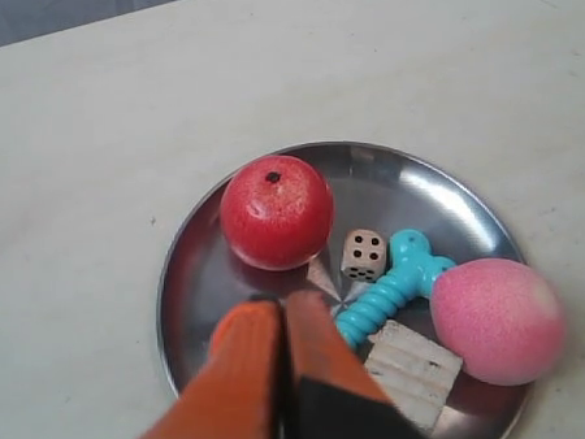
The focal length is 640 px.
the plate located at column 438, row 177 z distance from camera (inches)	19.8
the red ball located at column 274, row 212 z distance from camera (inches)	16.8
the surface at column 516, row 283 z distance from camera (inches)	15.5
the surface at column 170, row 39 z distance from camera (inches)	24.1
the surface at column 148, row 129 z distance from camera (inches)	21.8
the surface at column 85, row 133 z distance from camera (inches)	21.8
